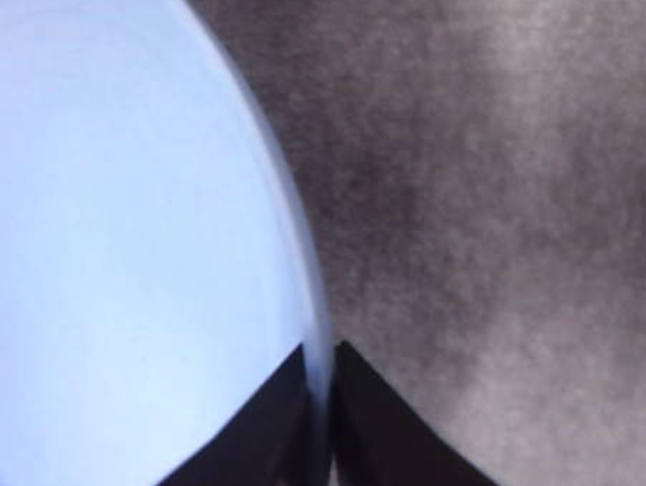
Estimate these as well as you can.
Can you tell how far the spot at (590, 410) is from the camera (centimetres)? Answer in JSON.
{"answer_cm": 14.7}
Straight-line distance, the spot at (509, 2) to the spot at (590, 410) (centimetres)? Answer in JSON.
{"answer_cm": 9.5}
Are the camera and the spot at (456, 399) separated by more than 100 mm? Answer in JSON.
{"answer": true}
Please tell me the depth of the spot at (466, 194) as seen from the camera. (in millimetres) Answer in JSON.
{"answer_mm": 156}
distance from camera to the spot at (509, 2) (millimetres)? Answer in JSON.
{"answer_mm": 149}
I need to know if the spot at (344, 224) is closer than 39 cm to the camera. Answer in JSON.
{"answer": true}
